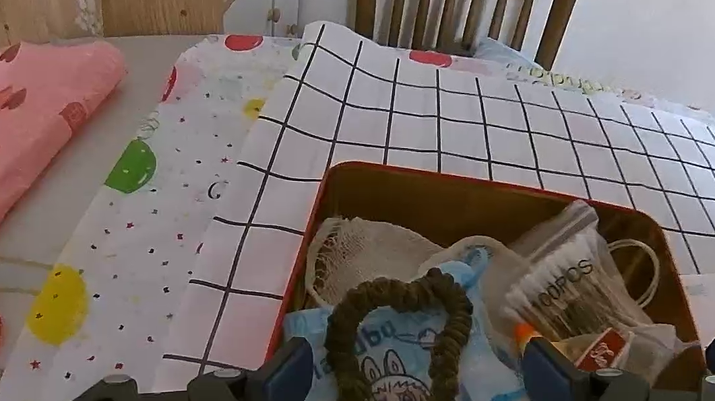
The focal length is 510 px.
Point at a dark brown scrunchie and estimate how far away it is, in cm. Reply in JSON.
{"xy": [437, 290], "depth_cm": 20.6}
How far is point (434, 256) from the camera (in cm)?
24.8
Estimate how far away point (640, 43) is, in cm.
114.3
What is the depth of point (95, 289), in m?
0.241
